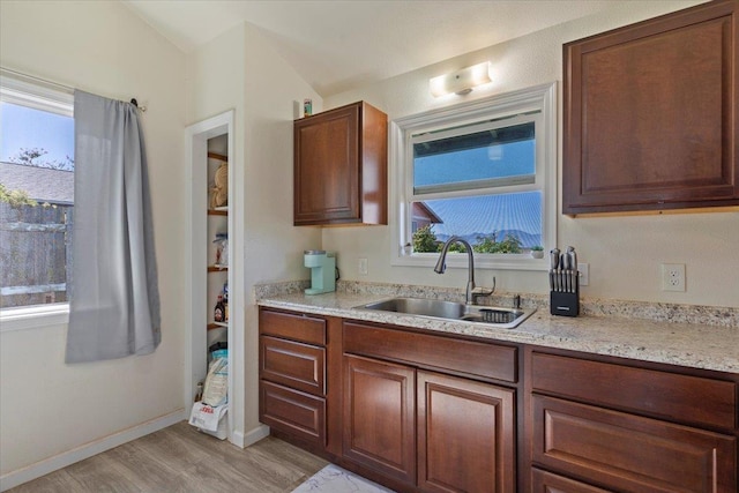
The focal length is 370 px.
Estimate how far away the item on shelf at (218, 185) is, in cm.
282.7
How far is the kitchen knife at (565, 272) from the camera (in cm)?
175.1
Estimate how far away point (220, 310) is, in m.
2.857
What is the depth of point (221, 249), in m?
2.879
